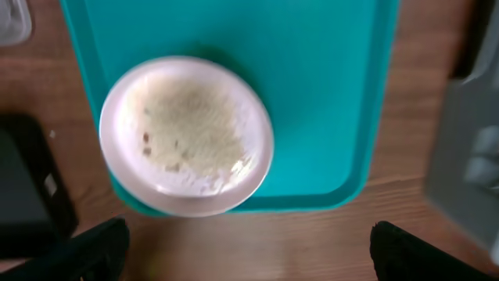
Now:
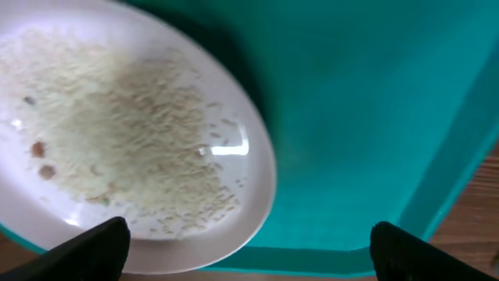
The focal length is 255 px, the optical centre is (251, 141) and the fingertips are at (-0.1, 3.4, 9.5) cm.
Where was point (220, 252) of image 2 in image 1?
[244, 195]
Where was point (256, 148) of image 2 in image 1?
[261, 124]
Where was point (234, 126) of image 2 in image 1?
[248, 114]
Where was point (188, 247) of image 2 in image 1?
[223, 197]
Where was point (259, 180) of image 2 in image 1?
[264, 144]
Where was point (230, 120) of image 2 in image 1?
[246, 111]
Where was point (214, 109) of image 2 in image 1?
[237, 106]
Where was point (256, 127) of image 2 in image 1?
[259, 111]
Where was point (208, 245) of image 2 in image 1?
[235, 193]
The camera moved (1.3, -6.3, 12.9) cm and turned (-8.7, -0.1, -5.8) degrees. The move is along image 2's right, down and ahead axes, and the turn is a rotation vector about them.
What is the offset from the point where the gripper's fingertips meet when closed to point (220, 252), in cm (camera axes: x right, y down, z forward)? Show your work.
Same point in image 1: (244, 195)
Lens distortion: small
With the camera's turn undone = (244, 195) rotated by (8.7, 0.1, 5.8) degrees = (241, 155)
Disparity in y = 155 - 252 = -97 px
Pixels from centre = 155 - 141 = 14 px
Depth = (focal length * move down - pixels from centre * move ahead) / disparity = (255 * (-6.3) - 14 * 12.9) / (-97) = (-1606.5 - 180.6) / (-97) = -1787.1 / (-97) = 18.4 cm
Right of the camera = (x - centre x) * depth / focal length = (220 - 251) * 18.4 / 255 = -2.2 cm
Down from the camera = (y - centre y) * depth / focal length = (252 - 141) * 18.4 / 255 = 8.0 cm
Offset = (right, down, depth) - fingertips = (-2.2, 8.0, 18.4) - (-0.1, 3.4, 9.5) = (-2.1, 4.6, 8.9) cm
Between the fingers? no
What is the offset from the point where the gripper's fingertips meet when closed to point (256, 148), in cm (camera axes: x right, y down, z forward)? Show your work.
Same point in image 1: (261, 124)
Lens distortion: small
With the camera's turn undone = (261, 124) rotated by (8.7, 0.1, 5.8) degrees = (265, 86)
Disparity in y = 86 - 148 = -62 px
Pixels from centre = 86 - 141 = -55 px
Depth = (focal length * move down - pixels from centre * move ahead) / disparity = (255 * (-6.3) - (-55) * 12.9) / (-62) = (-1606.5 - (-709.5)) / (-62) = -897 / (-62) = 14.5 cm
Right of the camera = (x - centre x) * depth / focal length = (256 - 251) * 14.5 / 255 = 0.3 cm
Down from the camera = (y - centre y) * depth / focal length = (148 - 141) * 14.5 / 255 = 0.4 cm
Offset = (right, down, depth) - fingertips = (0.3, 0.4, 14.5) - (-0.1, 3.4, 9.5) = (0.4, -3.0, 5.0) cm
Between the fingers? no
